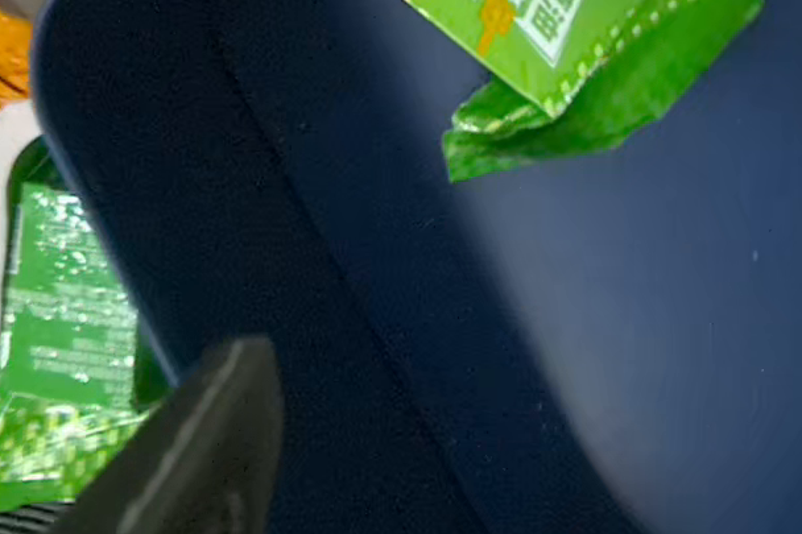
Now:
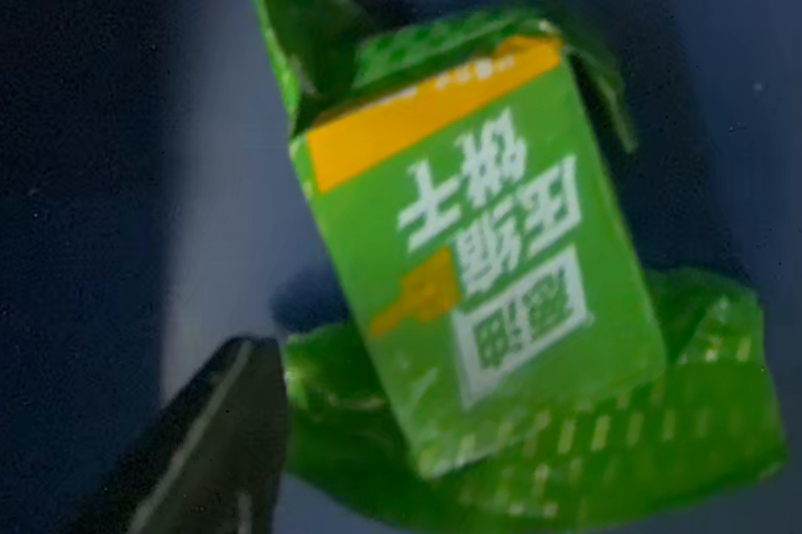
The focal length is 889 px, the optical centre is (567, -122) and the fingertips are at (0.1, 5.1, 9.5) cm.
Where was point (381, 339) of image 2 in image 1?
[490, 57]
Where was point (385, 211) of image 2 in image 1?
out of view
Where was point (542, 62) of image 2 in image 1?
out of view
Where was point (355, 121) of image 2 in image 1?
out of view
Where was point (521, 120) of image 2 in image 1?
out of view
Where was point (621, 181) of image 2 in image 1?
out of view
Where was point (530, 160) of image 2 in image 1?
out of view
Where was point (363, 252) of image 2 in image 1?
[452, 14]
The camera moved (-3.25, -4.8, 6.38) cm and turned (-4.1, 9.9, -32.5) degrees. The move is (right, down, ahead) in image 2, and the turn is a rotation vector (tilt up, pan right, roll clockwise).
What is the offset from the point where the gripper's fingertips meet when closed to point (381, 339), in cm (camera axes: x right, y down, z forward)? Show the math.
In image 1: (490, 57)
Lens distortion: small
Without the rotation = (490, 57) rotated by (4.1, -9.9, 32.5) degrees = (271, -114)
Shift in y = -114 − 339 = -453 px
Pixels from centre = -114 − (-122) = 8 px
Depth = (focal length × move down − pixels from centre × move ahead) ÷ shift = (889 × (-4.8) − 8 × 6.38) ÷ (-453) = (-4267.2 − 51.04) ÷ (-453) = -4318.24 ÷ (-453) = 9.5 cm
Right of the camera ≈ -2.0 cm
Down from the camera ≈ 4.6 cm
From the fingertips = (right, down, depth) − fingertips = (-2.0, 4.6, 9.5) − (0.1, 5.1, 9.5) = (-2.1, -0.5, 0.0) cm
Is that point where the fingertips would close? maybe
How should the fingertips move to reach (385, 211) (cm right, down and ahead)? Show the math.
In image 1: out of view, so can't triangulate
Depth ≈ 9.6 cm
Right of the camera ≈ -2.0 cm
Down from the camera ≈ 3.4 cm
From the fingertips = (right, down, depth) − fingertips = (-2.0, 3.4, 9.6) − (0.1, 5.1, 9.5) = (-2.1, -1.7, 0.1) cm
Is that point where the fingertips would close? maybe
